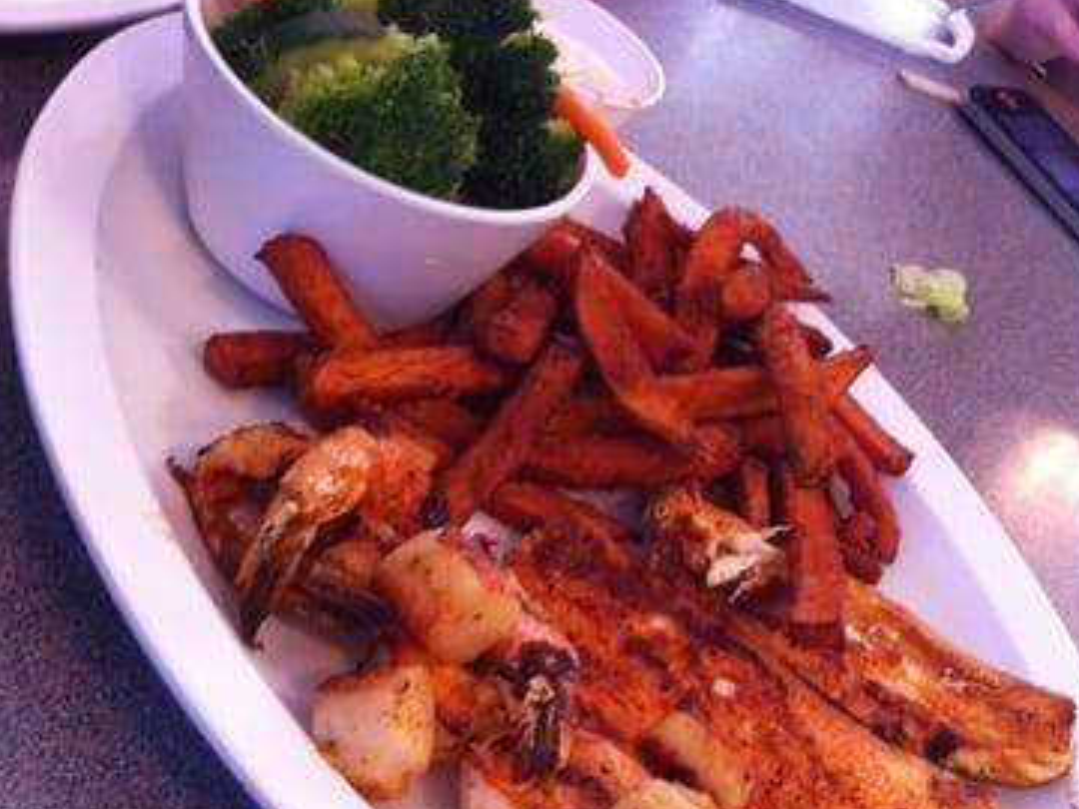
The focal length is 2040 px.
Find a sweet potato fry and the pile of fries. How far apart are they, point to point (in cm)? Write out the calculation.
Sweet potato fry: at (708, 394), depth ~ 44.0 cm
Pile of fries: at (612, 388), depth ~ 42.5 cm
Offset across the image ~ 2.0 cm
Depth offset = 44.0 - 42.5 = 1.5 cm
Total distance = sqrt(offset across the image**2 + depth offset**2) = sqrt(2.0**2 + 1.5**2) = 2.5 cm
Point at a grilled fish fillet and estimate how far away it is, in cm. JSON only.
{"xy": [789, 774], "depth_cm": 40.5}
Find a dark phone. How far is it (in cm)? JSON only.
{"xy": [1065, 181], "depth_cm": 69.8}
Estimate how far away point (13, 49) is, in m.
0.458
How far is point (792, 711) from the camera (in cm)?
41.4
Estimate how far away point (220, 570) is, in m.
0.375
